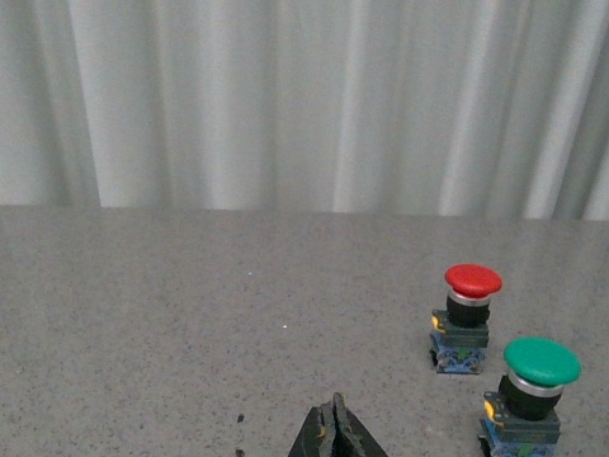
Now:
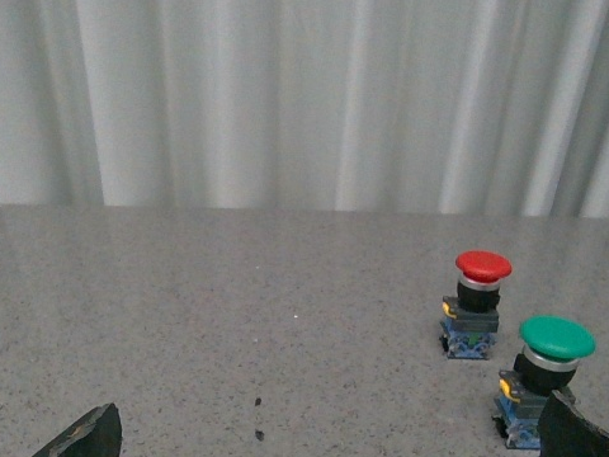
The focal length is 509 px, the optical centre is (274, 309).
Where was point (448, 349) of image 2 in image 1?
[437, 364]
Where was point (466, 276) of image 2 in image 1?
[455, 291]
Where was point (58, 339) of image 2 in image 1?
[45, 349]
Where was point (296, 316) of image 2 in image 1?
[285, 326]
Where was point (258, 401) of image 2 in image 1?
[240, 418]
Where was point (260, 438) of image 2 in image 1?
out of view
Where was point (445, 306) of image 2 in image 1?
[435, 320]
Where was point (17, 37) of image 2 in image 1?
[11, 37]
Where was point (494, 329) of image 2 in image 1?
[484, 344]
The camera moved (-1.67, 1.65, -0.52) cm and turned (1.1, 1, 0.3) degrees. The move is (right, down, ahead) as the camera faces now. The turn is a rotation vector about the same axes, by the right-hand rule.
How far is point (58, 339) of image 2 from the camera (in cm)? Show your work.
Same point in image 1: (45, 349)
Lens distortion: small
Without the rotation = (45, 349) rotated by (-1.1, -1, -0.3) degrees = (34, 360)
Shift in x = 34 - 58 = -24 px
Pixels from centre = 34 - 274 = -240 px
Depth = (focal length · move right - pixels from centre · move ahead) / shift = (509 · (-1.67) - (-240) · (-0.52)) / (-24) = (-850.03 - 124.8) / (-24) = -974.83 / (-24) = 40.6 cm
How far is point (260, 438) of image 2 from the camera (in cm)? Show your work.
Same point in image 1: out of view, so can't triangulate
Estimated depth ≈ 31.0 cm
